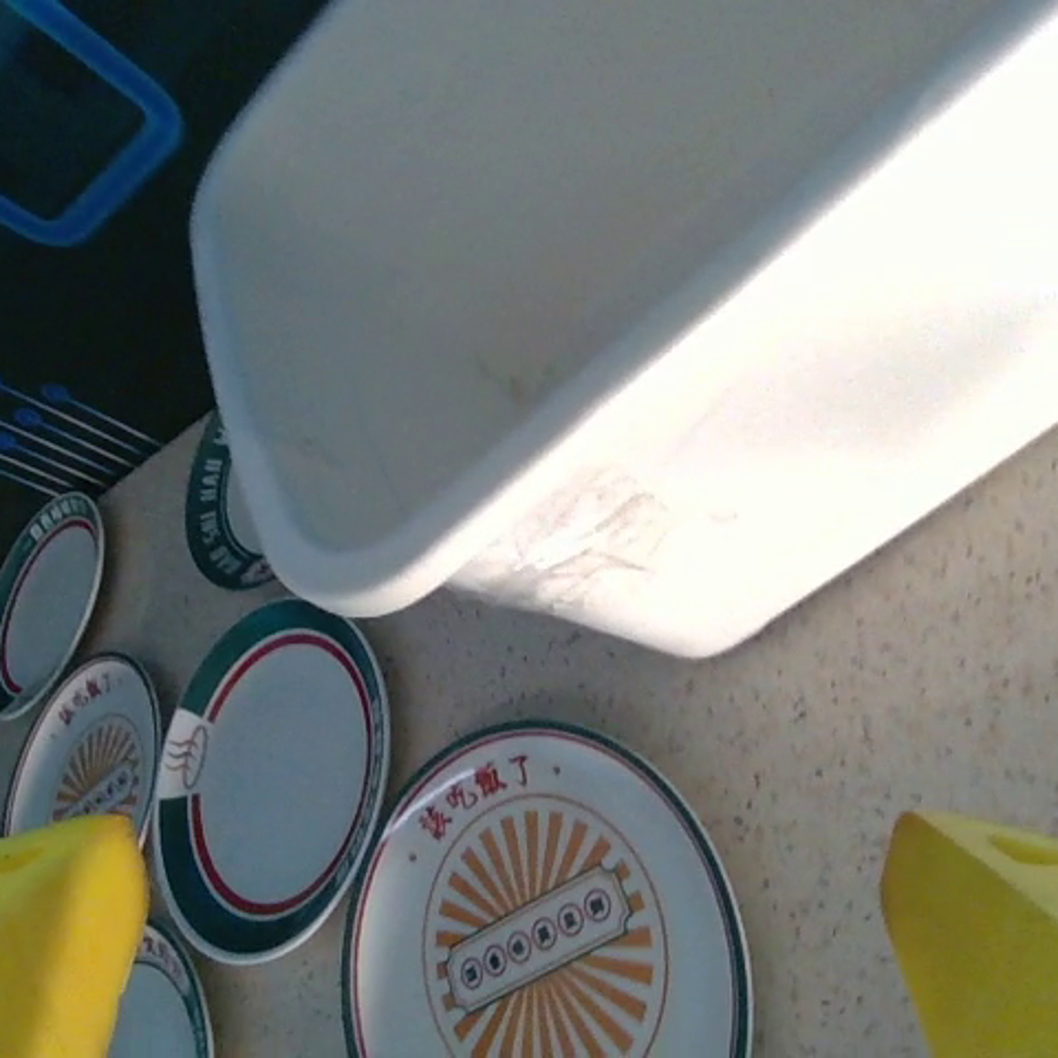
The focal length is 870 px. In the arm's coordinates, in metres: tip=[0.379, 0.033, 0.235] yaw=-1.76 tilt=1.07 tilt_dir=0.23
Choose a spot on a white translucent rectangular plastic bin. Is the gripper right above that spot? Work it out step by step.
White translucent rectangular plastic bin: at (671, 333)
Going straight down, the gripper lands at: (962, 925)
Error right in the picture ~ 0.009 m, after correcting for the viewing angle (in raw pixels, the point is left of the landing spot)
Error up in the picture ~ 0.093 m
Picture right, in the arm's axes = (cos(yaw), sin(yaw)) = (cos(-1.76), sin(-1.76)) = (-0.188, -0.982)
Picture up, in the arm's axes = (-sin(yaw), cos(yaw)) = (0.982, -0.188)
Move = error right * picture right + error up * picture up = 0.009 * (-0.188, -0.982) + 0.093 * (0.982, -0.188) = (0.090, -0.026) m
New position = tip + move = (0.379, 0.033) + (0.090, -0.026) = (0.469, 0.007) m
Distance to move = sqrt(0.090**2 + (-0.026)**2) = 0.094 m
Lined up (within 0.02 m)? 0.094 >= 0.02, so no
